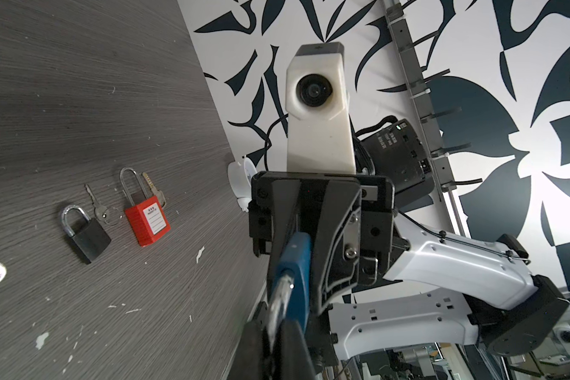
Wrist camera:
<question>Tapping the key at [152, 185] on its right edge sends it which way, toward the centre or away from the centre of the image?
[1] toward the centre [2] away from the centre</question>
<answer>[2] away from the centre</answer>
<question>Swinging the camera to the left, is the key at [152, 185] lost from view earlier or later than the middle of the current shot?
[1] later [2] earlier</question>
<answer>[1] later</answer>
<question>What sign is the black padlock at [89, 238]'s horizontal offset from centre if leftward counts as positive, positive or negative?
[1] negative [2] positive</question>
<answer>[2] positive</answer>
